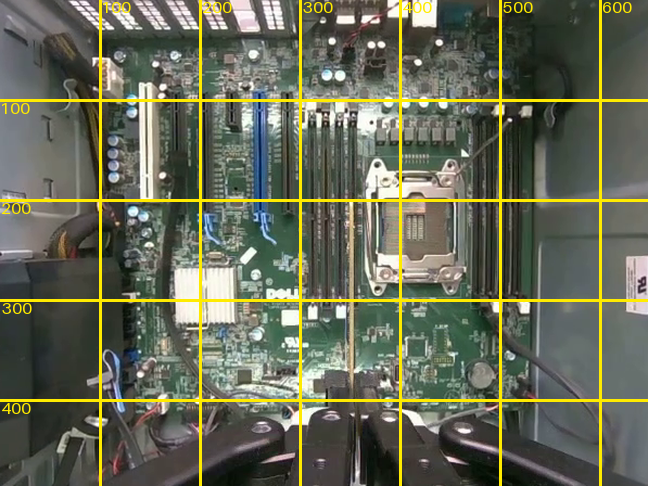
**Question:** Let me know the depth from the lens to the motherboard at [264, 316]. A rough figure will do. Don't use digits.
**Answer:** Three hundred twenty-eight millimetres.

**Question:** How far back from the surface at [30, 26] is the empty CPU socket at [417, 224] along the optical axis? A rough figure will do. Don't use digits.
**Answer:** Seventy-one millimetres.

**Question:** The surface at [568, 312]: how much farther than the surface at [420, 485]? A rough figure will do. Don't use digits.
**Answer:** Two hundred nine millimetres.

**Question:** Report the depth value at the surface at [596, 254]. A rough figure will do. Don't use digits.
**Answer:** Two hundred fifty-six millimetres.

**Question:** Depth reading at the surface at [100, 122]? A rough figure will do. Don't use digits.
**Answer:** Three hundred ten millimetres.

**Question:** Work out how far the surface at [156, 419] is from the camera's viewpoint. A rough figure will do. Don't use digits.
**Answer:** Three hundred twenty-eight millimetres.

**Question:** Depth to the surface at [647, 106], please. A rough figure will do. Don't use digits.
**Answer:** Two hundred seventeen millimetres.

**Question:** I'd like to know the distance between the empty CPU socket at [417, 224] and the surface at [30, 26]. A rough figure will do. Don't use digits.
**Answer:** Two hundred seventy-eight millimetres.

